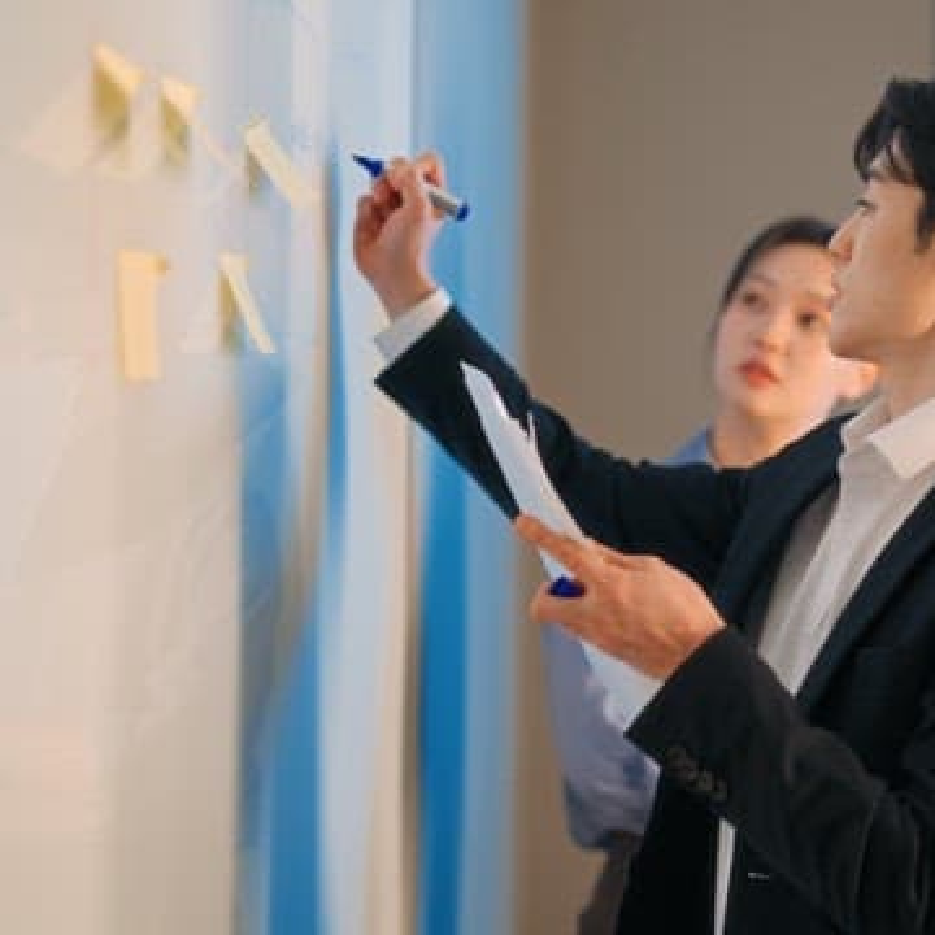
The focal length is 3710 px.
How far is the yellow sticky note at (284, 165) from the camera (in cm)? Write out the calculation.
Endpoints: (245, 127), (311, 205)
Physical span ≈ 6.9 cm
Span in the image = sqrt((311 - 245)^2 + (205 - 127)^2) = 102 px
Distance = focal length * physical span / span in the image = 3710 * 6.9 / 102 = 251.0 cm
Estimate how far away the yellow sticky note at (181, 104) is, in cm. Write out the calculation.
Endpoints: (162, 76), (198, 124)
Physical span ≈ 3.7 cm
Span in the image = sqrt((198 - 162)^2 + (124 - 76)^2) = 60 px
Distance = focal length * physical span / span in the image = 3710 * 3.7 / 60 = 228.8 cm
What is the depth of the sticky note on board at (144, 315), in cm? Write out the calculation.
Endpoints: (142, 250), (136, 381)
Physical span ≈ 7.7 cm
Span in the image = sqrt((142 - 136)^2 + (381 - 250)^2) = 131 px
Distance = focal length * physical span / span in the image = 3710 * 7.7 / 131 = 218.1 cm
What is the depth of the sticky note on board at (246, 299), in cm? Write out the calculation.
Endpoints: (223, 252), (258, 352)
Physical span ≈ 6.9 cm
Span in the image = sqrt((258 - 223)^2 + (352 - 252)^2) = 106 px
Distance = focal length * physical span / span in the image = 3710 * 6.9 / 106 = 241.5 cm
